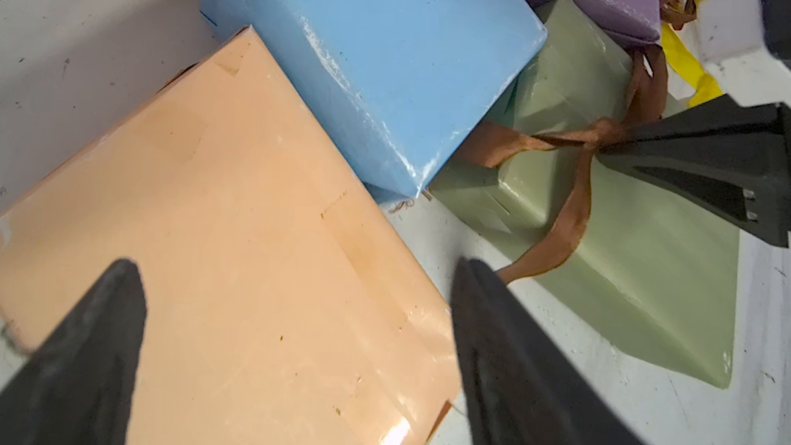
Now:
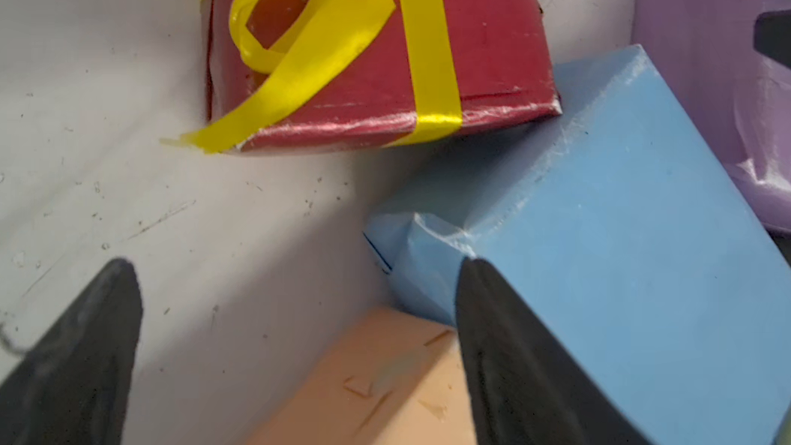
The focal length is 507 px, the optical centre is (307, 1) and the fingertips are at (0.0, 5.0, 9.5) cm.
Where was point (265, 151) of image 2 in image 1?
out of view
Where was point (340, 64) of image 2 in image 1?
out of view
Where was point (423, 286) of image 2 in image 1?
[229, 7]
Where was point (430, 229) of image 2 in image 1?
out of view
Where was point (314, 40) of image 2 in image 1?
out of view
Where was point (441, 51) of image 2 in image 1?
out of view
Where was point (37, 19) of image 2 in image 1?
out of view
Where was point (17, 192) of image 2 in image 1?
out of view
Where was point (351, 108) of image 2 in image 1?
out of view
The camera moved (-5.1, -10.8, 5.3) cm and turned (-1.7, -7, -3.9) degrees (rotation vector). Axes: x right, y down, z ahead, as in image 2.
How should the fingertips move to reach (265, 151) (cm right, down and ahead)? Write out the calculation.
In image 1: out of view, so can't triangulate
Estimated depth ~ 18.5 cm
Right of the camera ~ -1.5 cm
Down from the camera ~ 5.1 cm
Offset = (right, down, depth) - fingertips = (-1.5, 5.1, 18.5) - (0.0, 5.0, 9.5) = (-1.5, 0.1, 9.0) cm
Would closing now pinch that exact spot? no
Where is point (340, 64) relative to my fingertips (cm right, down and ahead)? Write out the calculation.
In image 1: out of view, so can't triangulate
Estimated depth ~ 16.4 cm
Right of the camera = (x - centre x) * depth / focal length = (340 - 307) * 16.4 / 507 = 1.1 cm
Down from the camera = (y - centre y) * depth / focal length = (64 - 1) * 16.4 / 507 = 2.0 cm
Offset = (right, down, depth) - fingertips = (1.1, 2.0, 16.4) - (0.0, 5.0, 9.5) = (1.1, -3.0, 6.9) cm
Would closing now pinch that exact spot? no
